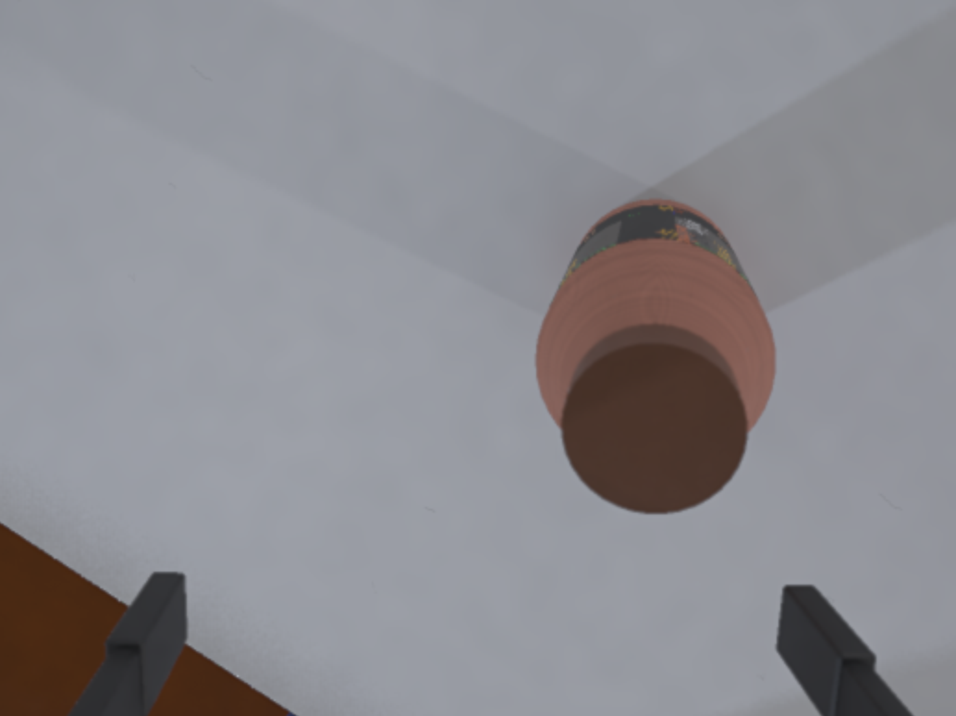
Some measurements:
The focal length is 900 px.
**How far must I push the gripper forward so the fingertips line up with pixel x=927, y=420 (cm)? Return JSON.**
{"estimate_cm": 10.5}

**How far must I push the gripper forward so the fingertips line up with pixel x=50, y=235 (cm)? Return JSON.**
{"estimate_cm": 16.4}

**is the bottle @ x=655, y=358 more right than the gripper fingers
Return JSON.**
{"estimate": true}

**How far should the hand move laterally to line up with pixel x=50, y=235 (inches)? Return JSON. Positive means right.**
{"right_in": -5.4}

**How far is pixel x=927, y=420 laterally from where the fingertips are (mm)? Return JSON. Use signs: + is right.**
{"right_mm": 133}

